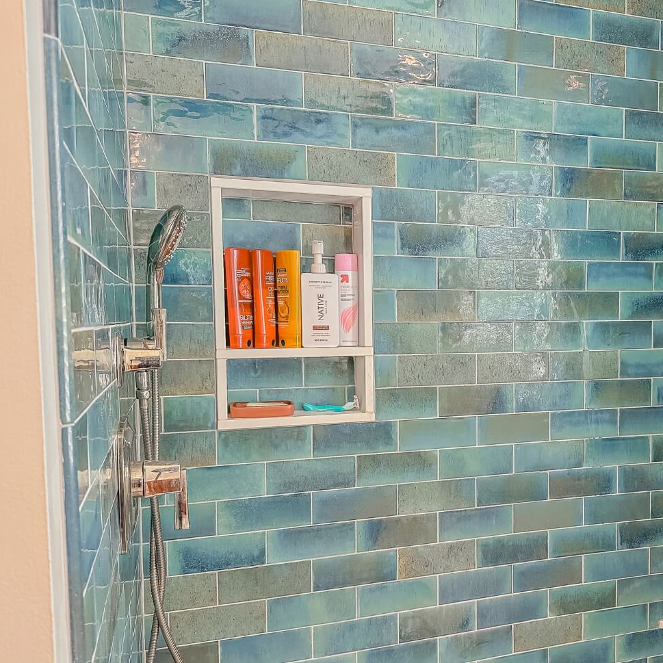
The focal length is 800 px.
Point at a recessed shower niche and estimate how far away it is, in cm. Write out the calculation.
Position in the image: (279, 363)
Opposite edges: (287, 181), (302, 423)
Size in the image = sqrt((302 - 287)**2 + (423 - 181)**2) = 242 px
Real size ~ 50.3 cm
Distance from the camera = focal length * real size / size in the image = 800 * 50.3 / 242 = 166.3 cm
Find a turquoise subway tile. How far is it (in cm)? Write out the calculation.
Position in the image: (251, 9)
Opposite edges: (204, 3), (300, 18)
Size in the image = sqrt((300 - 204)**2 + (18 - 3)**2) = 97 px
Real size ~ 19.4 cm
Distance from the camera = focal length * real size / size in the image = 800 * 19.4 / 97 = 160.0 cm
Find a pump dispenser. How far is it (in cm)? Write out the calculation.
Position in the image: (320, 302)
Opposite edges: (317, 241), (322, 346)
Size in the image = sqrt((322 - 317)**2 + (346 - 241)**2) = 105 px
Real size ~ 21.6 cm
Distance from the camera = focal length * real size / size in the image = 800 * 21.6 / 105 = 164.6 cm
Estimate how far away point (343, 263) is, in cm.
165.0
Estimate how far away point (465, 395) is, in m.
1.80
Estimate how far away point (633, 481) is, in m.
1.95
